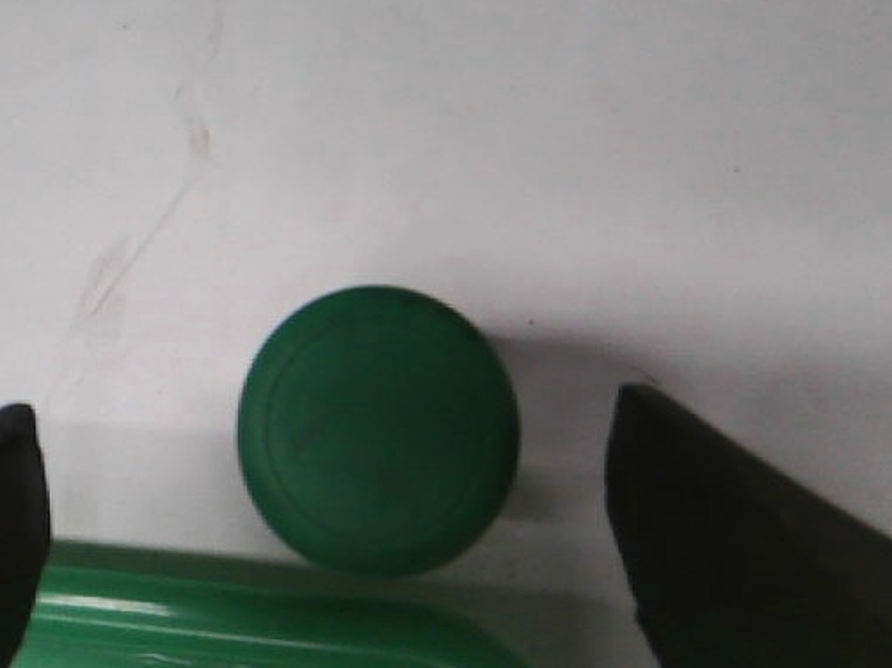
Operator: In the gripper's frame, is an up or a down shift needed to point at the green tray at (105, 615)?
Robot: Down
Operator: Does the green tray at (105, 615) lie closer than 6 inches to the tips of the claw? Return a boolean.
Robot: True
